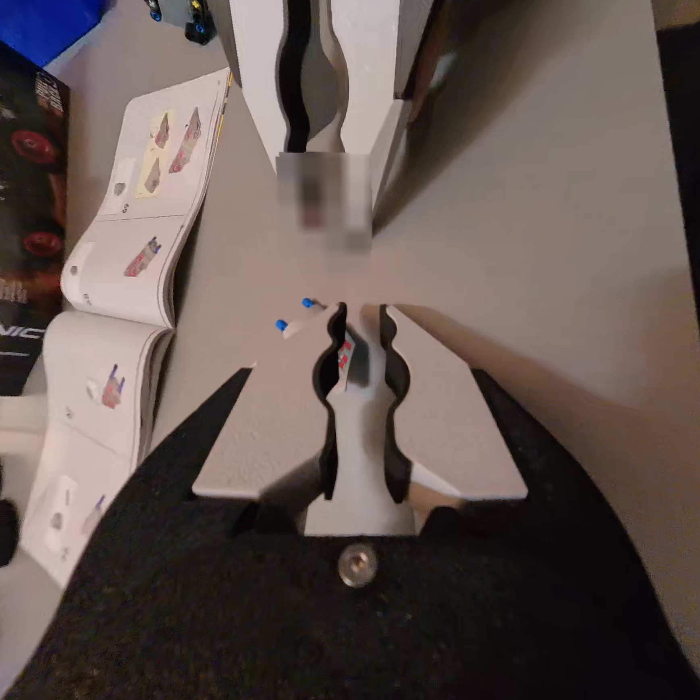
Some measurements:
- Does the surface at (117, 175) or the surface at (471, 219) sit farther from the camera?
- Ranking the surface at (117, 175) and the surface at (471, 219) by depth, the farther comes out as the surface at (117, 175).
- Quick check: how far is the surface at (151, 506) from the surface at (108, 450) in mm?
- A string stretched from the surface at (151, 506) to the surface at (108, 450) would measure 222 mm.
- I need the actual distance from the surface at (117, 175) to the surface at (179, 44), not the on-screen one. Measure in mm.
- The distance of the surface at (117, 175) from the surface at (179, 44) is about 120 mm.
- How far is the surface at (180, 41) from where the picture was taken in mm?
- The depth of the surface at (180, 41) is 268 mm.
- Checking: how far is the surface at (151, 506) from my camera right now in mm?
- The surface at (151, 506) lies at roughly 63 mm from the camera.
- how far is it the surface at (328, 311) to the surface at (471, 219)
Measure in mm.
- From the surface at (328, 311) to the surface at (471, 219) it is 79 mm.
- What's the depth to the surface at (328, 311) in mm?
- The surface at (328, 311) is at a depth of 125 mm.
